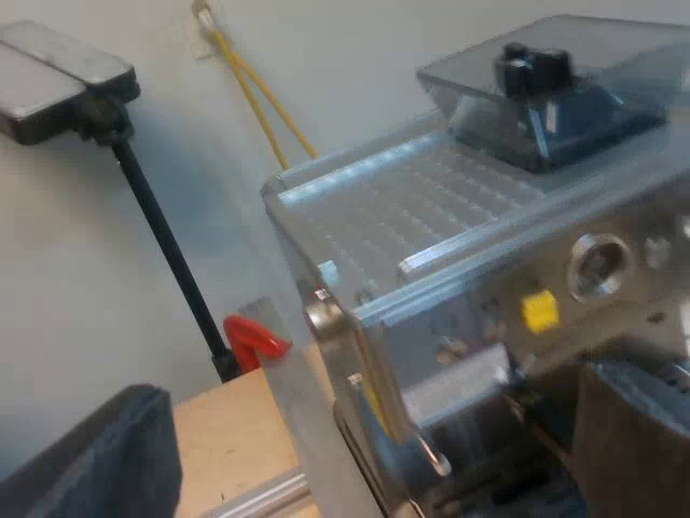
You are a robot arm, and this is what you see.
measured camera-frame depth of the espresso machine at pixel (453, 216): 432 millimetres
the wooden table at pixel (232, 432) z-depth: 801 millimetres
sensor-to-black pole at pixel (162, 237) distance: 917 millimetres
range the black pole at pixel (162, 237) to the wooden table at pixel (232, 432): 295 millimetres
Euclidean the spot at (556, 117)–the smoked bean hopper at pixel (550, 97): 13 millimetres
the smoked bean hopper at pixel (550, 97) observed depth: 425 millimetres
